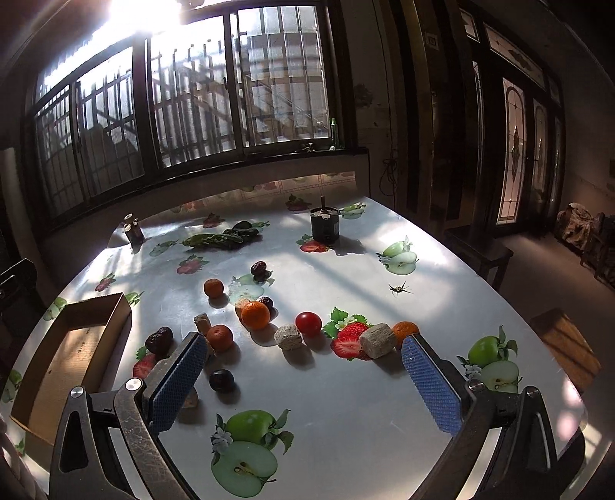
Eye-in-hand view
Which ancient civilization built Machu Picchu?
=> The Inca
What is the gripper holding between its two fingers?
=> Nothing clearly held
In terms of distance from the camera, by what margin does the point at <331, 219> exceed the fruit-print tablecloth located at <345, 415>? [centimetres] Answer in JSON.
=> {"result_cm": 28.0}
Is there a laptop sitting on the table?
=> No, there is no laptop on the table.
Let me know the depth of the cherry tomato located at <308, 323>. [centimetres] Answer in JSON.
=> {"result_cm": 26.4}
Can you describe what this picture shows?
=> A two-fingered gripper with blue pads reaches over a table with a fruit-print covering, where small round fruits, pale lumps and an open box sit in a dim room with barred windows.
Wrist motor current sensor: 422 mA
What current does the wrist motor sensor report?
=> 422 mA
